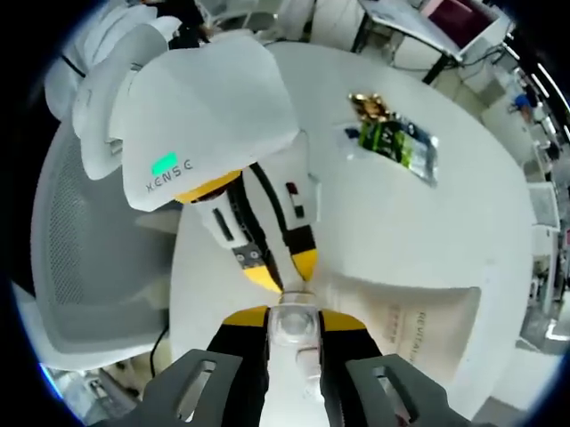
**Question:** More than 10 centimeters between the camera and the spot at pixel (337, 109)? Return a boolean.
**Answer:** True

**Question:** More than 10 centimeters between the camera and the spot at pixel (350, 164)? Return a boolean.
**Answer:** True

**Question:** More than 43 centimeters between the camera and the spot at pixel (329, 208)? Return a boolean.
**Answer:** False

